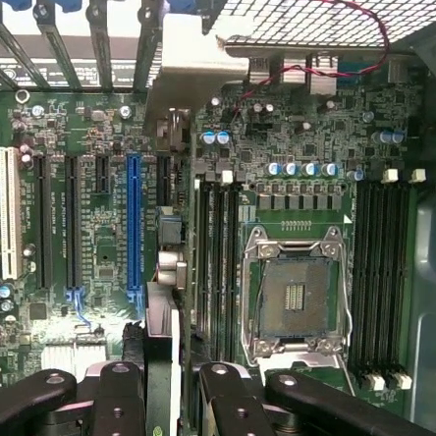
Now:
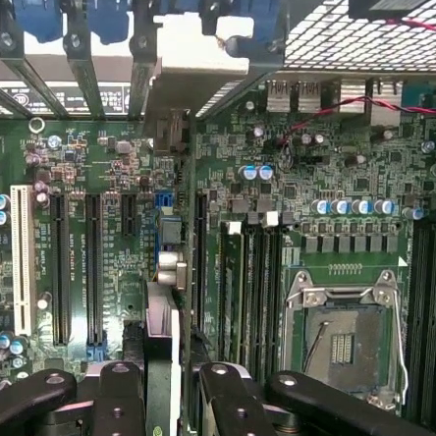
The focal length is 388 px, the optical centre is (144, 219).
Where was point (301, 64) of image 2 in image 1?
[247, 39]
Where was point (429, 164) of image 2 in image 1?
[370, 132]
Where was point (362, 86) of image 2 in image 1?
[303, 60]
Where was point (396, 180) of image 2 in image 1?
[340, 146]
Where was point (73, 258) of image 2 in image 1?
[54, 214]
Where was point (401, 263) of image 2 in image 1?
[346, 220]
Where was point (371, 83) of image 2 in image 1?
[310, 58]
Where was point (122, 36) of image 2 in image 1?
[78, 6]
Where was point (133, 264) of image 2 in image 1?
[107, 219]
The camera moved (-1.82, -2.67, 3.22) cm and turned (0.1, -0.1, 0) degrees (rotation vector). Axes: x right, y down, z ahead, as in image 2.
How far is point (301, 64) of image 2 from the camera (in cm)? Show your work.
Match in image 1: (247, 39)
Lens distortion: small
With the camera's turn undone = (247, 39) rotated by (-0.1, 0.1, 0) degrees = (248, 40)
Disparity in x = 248 - 301 = -53 px
Pixels from centre = 248 - 144 = 104 px
Depth = (focal length * move right - pixels from centre * move ahead) / disparity = (388 * (-1.82) - 104 * 3.22) / (-53) = (-706.16 - 334.88) / (-53) = -1041.04 / (-53) = 19.6 cm
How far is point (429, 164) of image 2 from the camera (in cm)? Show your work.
Match in image 1: (370, 132)
Lens distortion: too large to triangulate
Depth: about 24.1 cm
